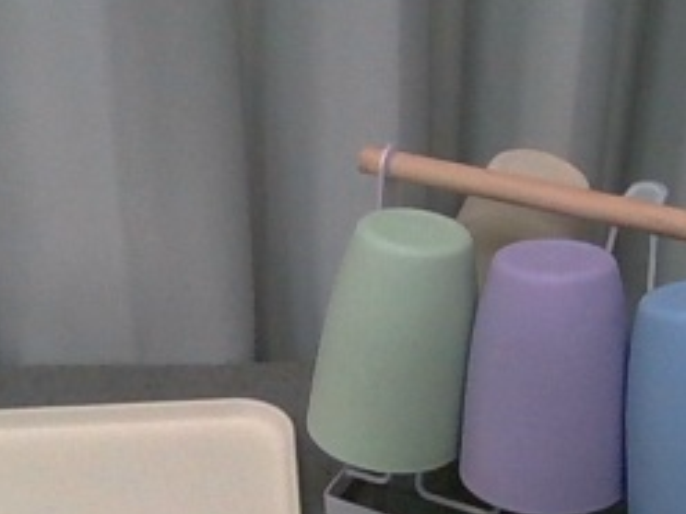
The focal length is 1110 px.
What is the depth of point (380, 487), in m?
0.575
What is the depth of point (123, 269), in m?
0.666
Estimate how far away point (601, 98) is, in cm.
63.9
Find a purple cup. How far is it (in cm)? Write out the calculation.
Position in the image: (551, 316)
Endpoints: (469, 374), (623, 380)
Size in the image = √((623 - 469)² + (380 - 374)²) = 154 px
Real size ≈ 6.4 cm
Depth = focal length × real size / size in the image = 1110 × 6.4 / 154 = 46.1 cm
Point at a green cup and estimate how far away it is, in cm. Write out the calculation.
Position in the image: (391, 357)
Endpoints: (377, 472), (408, 208)
Size in the image = √((408 - 377)² + (472 - 208)²) = 266 px
Real size ≈ 12.1 cm
Depth = focal length × real size / size in the image = 1110 × 12.1 / 266 = 50.5 cm
